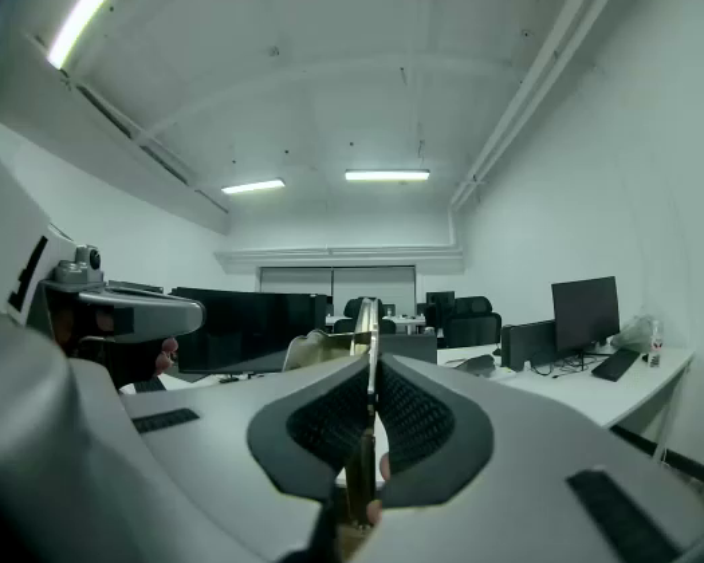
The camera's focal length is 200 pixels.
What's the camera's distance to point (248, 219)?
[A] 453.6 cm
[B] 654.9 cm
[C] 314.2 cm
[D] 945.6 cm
[A] 453.6 cm
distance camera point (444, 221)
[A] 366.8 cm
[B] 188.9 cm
[A] 366.8 cm
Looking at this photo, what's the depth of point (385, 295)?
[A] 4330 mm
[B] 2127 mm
[A] 4330 mm
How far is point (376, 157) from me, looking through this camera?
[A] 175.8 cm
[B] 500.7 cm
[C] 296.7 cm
[C] 296.7 cm
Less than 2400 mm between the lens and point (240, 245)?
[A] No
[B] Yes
[A] No
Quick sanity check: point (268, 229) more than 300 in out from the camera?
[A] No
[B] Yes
[A] No
